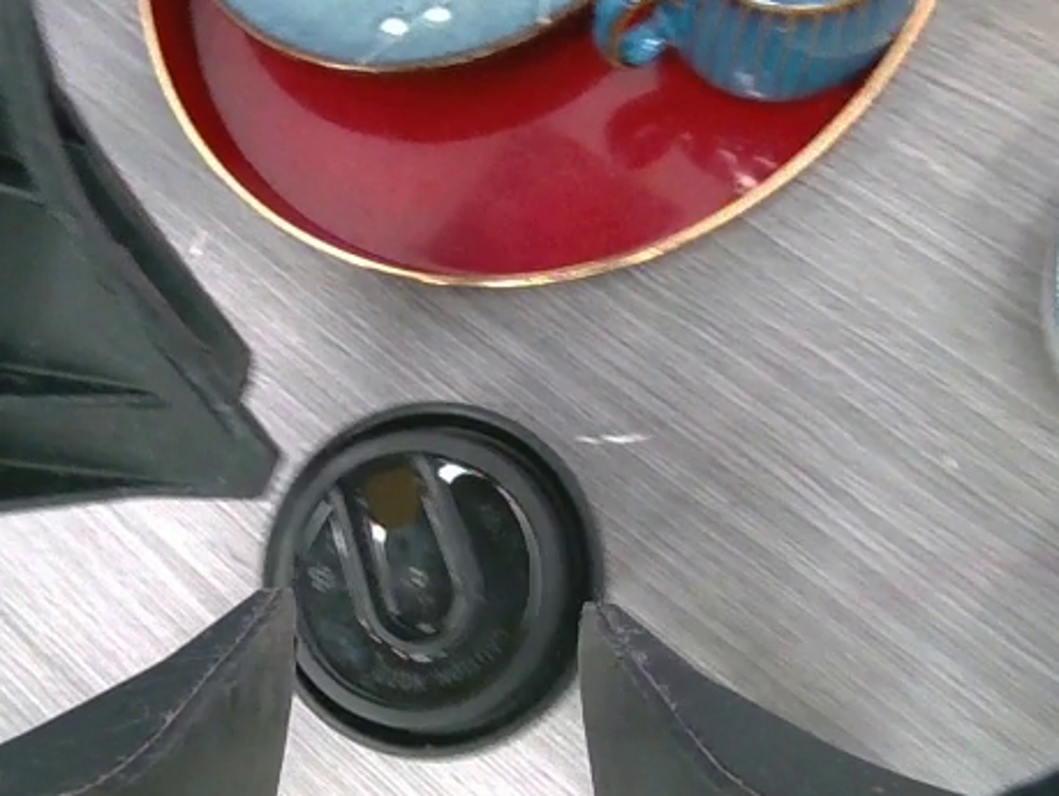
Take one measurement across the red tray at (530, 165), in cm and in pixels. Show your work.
Physical span ≈ 23.9 cm
Edge pixels: (181, 122), (854, 122)
Span in pixels = 854 - 181 = 673 px
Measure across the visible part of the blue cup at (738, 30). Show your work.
Physical span ≈ 9.5 cm
Edge pixels: (595, 30), (900, 30)
Span in pixels = 900 - 595 = 305 px
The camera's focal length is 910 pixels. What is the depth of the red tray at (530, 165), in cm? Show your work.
Distance from the camera = focal length · physical span / span in pixels = 910 · 23.9 / 673 = 32.3 cm
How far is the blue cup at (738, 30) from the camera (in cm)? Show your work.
Distance from the camera = focal length · physical span / span in pixels = 910 · 9.5 / 305 = 28.3 cm
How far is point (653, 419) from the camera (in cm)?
32.4
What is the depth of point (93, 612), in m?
0.368
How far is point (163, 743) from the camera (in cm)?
8.5
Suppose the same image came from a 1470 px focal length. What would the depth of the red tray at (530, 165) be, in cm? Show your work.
Distance from the camera = focal length · physical span / span in pixels = 1470 · 23.9 / 673 = 52.2 cm
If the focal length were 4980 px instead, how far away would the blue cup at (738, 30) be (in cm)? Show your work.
Distance from the camera = focal length · physical span / span in pixels = 4980 · 9.5 / 305 = 155.1 cm
